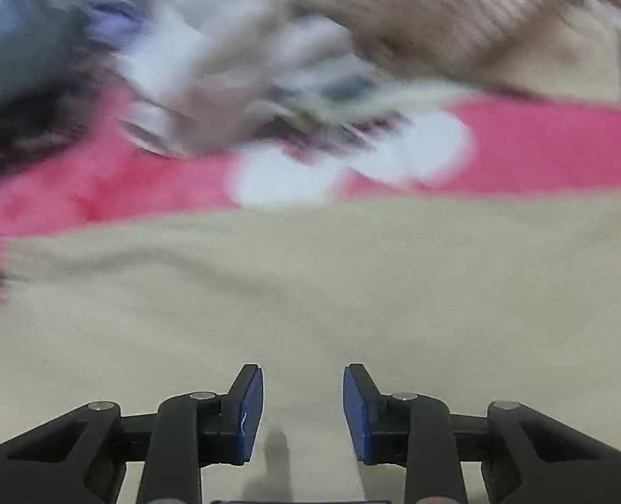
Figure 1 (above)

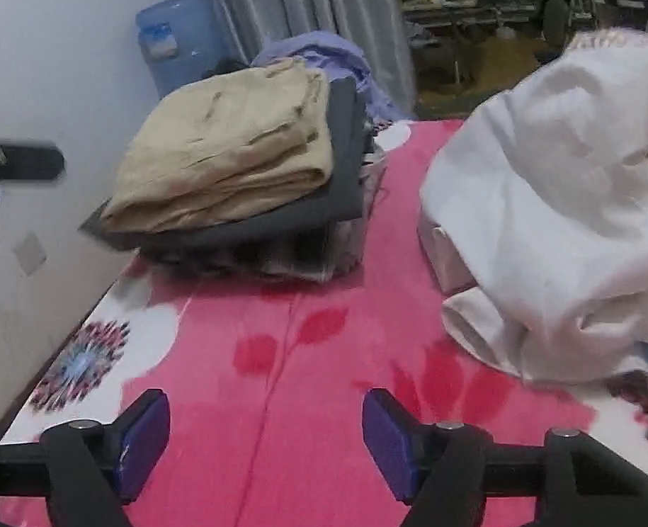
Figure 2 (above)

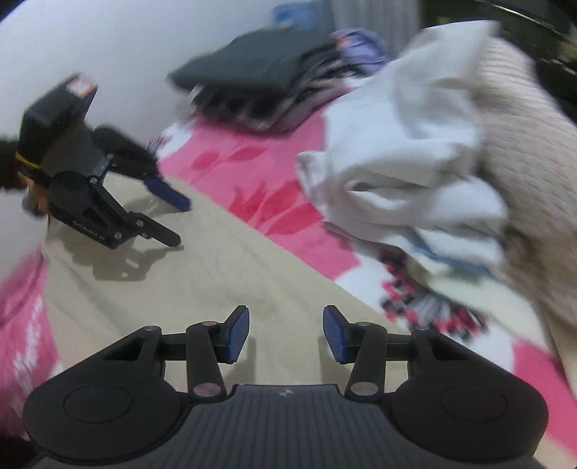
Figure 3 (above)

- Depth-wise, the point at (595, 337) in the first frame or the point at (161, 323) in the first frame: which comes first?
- That's the point at (595, 337) in the first frame.
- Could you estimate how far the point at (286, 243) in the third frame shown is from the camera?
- Roughly 9.4 inches.
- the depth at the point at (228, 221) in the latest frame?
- Close to 9.8 inches.
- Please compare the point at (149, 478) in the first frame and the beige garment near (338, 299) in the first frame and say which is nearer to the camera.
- The point at (149, 478) in the first frame is nearer the lens.
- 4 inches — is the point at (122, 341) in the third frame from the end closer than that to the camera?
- No.
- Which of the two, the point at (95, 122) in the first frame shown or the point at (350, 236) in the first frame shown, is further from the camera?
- That's the point at (95, 122) in the first frame shown.
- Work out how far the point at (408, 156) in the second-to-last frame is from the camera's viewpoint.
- The camera is 27.4 inches from the point at (408, 156) in the second-to-last frame.
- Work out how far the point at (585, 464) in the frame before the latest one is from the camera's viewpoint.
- About 3.1 inches.
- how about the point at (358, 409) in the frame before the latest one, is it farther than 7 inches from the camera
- Yes.
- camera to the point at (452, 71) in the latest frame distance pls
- 5.7 inches or so.
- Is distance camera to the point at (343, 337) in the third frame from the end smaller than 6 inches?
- No.
